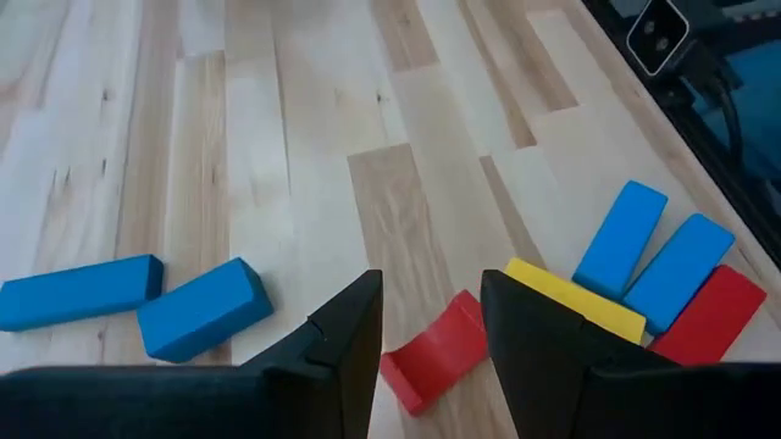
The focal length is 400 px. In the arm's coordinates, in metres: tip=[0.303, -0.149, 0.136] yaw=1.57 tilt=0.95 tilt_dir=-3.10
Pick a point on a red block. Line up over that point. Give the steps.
Red block: pixel (436, 351)
Where the gripper would land: (427, 381)
Error right in the image: about 0.006 m
Error up in the image: about 0.015 m
Image right, in the arm's axes = (cos(yaw), sin(yaw)) = (cos(1.57), sin(1.57)) = (0.001, 1.000)
Image up, in the arm's axes = (-sin(yaw), cos(yaw)) = (-1.000, 0.001)
Move = error right * image right + error up * image up = 0.006 * (0.001, 1.000) + 0.015 * (-1.000, 0.001) = (-0.015, 0.006) m
New position = tip + move = (0.303, -0.149) + (-0.015, 0.006) = (0.288, -0.143) m
Distance to move = sqrt((-0.015)^2 + 0.006^2) = 0.016 m
Lined up before the move (within 0.02 m)? 0.016 < 0.02, so yes
